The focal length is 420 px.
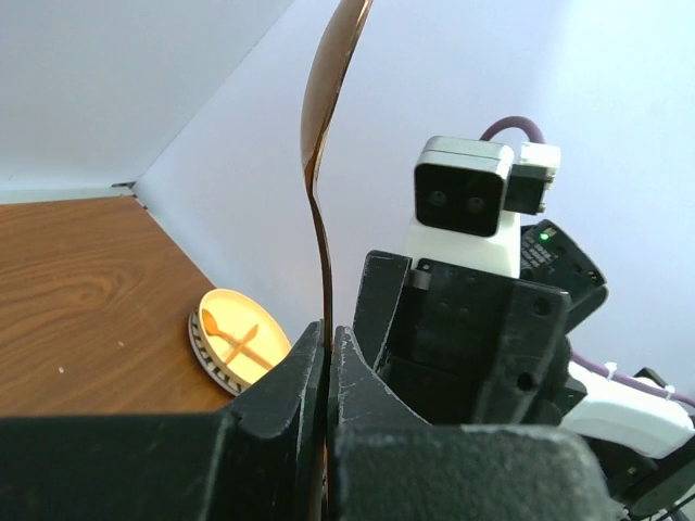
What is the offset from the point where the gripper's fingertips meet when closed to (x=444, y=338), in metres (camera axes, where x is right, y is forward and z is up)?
(0.051, 0.054, -0.011)

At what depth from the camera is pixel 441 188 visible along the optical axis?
7.97 inches

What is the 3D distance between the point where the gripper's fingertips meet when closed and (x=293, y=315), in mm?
698

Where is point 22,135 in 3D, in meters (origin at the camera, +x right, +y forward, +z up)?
(-0.407, 0.512, 0.158)

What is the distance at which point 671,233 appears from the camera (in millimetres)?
691

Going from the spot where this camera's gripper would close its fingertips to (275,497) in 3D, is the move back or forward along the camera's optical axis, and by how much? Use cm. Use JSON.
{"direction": "back", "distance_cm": 9.5}

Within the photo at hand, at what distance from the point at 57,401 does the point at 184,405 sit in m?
0.150

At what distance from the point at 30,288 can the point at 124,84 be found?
0.959 feet

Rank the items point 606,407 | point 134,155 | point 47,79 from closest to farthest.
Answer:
1. point 606,407
2. point 47,79
3. point 134,155

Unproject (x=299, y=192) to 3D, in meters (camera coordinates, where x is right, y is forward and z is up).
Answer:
(-0.102, 0.783, 0.132)

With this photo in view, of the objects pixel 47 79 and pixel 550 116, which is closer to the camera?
pixel 47 79

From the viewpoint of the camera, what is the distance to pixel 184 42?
59.0cm

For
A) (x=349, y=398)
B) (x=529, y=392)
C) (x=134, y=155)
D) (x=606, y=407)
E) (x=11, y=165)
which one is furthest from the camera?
(x=134, y=155)

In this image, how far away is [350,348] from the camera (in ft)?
0.380

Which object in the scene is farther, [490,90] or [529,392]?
[490,90]

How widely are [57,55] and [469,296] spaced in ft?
1.687

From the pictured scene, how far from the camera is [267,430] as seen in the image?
0.064 m

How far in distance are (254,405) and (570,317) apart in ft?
0.850

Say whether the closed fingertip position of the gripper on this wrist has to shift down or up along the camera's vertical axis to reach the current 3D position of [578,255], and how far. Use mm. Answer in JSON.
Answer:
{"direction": "up", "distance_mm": 29}

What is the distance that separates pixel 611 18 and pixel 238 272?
2.497ft

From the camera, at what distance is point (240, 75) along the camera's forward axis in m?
0.756

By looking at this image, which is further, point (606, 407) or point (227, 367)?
point (227, 367)

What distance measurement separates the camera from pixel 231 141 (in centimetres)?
78.4

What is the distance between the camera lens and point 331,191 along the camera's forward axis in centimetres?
77.3

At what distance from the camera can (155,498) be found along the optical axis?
2.9 centimetres

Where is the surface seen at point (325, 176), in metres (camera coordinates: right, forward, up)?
(-0.053, 0.769, 0.159)

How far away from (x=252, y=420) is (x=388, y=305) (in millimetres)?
129
